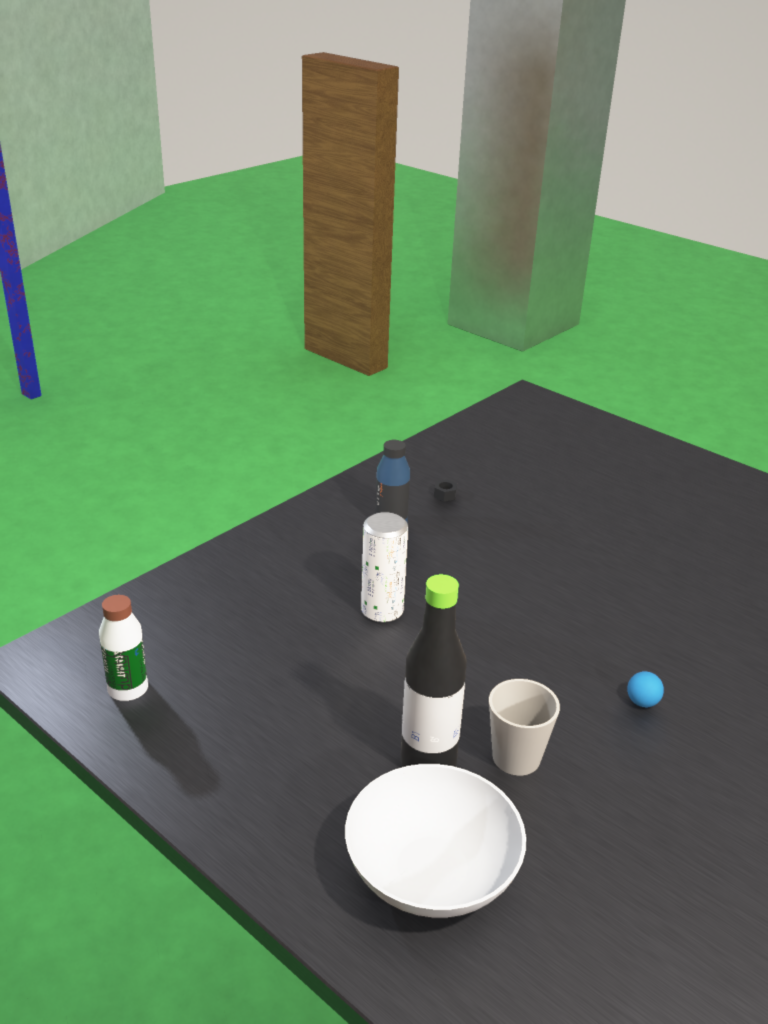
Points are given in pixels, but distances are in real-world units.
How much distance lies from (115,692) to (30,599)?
1735 millimetres

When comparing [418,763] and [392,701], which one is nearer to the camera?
[418,763]

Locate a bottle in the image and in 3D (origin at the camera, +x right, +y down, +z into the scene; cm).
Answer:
(434, 681), at (4.9, 16.3, 98.9)

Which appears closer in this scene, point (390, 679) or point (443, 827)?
point (443, 827)

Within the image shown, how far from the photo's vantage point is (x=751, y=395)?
155.97 inches

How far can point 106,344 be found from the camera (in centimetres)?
416.4

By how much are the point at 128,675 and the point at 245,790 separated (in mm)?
194

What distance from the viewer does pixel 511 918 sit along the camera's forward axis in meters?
0.927

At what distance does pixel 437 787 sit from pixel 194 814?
0.242 m

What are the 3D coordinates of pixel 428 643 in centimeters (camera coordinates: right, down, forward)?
(4.3, 12.6, 98.2)

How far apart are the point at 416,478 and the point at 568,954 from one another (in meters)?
0.815

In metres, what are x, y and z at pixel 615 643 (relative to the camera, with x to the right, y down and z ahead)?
(0.284, 0.161, 1.259)

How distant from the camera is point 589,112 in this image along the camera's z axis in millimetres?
3920

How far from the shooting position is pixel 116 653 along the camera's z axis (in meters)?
1.109

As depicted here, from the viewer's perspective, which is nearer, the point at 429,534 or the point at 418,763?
the point at 418,763

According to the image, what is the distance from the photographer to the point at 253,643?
123.6cm

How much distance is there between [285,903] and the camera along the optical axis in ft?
3.060

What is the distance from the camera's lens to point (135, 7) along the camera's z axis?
5355 millimetres
